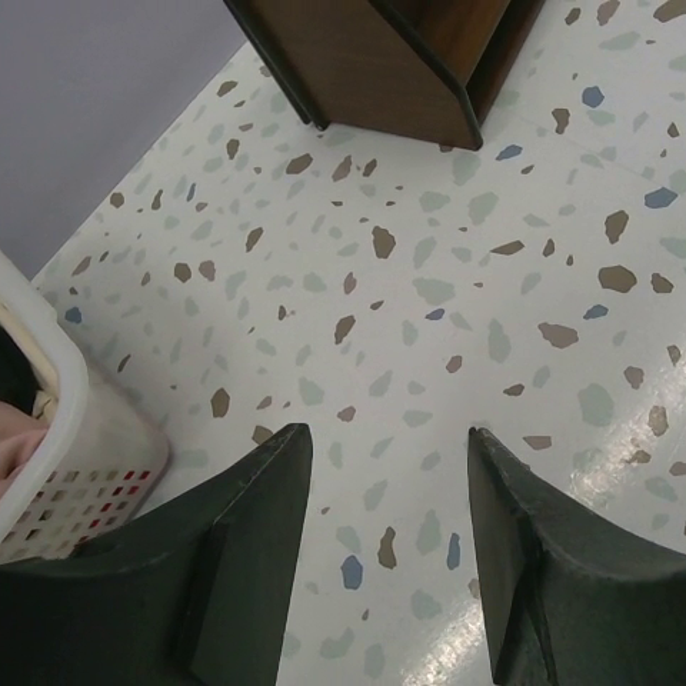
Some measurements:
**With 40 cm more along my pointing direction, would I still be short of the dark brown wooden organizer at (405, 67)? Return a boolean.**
False

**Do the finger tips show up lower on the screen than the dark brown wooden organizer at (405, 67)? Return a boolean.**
True

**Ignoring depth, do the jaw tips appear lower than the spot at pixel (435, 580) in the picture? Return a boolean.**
False

